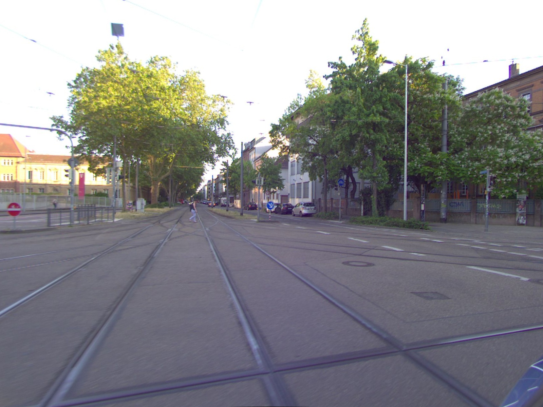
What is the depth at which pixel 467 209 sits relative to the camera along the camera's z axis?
2420 cm

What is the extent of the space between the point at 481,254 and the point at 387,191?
20.0 meters

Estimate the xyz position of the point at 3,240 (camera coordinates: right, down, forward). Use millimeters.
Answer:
(-9993, 1320, 12613)

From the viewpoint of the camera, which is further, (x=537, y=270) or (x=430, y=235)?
(x=430, y=235)

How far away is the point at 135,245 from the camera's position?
37.2ft

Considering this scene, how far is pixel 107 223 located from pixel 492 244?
19.8 m

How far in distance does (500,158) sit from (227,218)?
20.0 metres

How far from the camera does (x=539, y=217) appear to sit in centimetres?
2184

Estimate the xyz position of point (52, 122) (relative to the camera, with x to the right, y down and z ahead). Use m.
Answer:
(-19.48, -6.96, 29.86)

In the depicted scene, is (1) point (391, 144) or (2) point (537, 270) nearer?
(2) point (537, 270)

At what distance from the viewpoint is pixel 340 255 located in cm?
940

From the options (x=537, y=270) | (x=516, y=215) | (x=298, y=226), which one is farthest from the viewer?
(x=516, y=215)

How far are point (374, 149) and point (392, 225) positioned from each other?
17.8 feet

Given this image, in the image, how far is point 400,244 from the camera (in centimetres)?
1211

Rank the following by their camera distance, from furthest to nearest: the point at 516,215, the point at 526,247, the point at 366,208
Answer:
the point at 366,208
the point at 516,215
the point at 526,247

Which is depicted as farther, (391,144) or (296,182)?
(296,182)

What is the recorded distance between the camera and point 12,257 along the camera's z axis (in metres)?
8.89

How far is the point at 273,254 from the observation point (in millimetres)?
9532

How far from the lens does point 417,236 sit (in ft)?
47.7

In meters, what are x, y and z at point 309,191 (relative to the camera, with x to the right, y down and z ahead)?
(5.46, -1.65, 48.22)

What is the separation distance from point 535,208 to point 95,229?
88.0ft

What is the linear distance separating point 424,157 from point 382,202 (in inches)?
263

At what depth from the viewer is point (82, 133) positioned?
30.4 meters
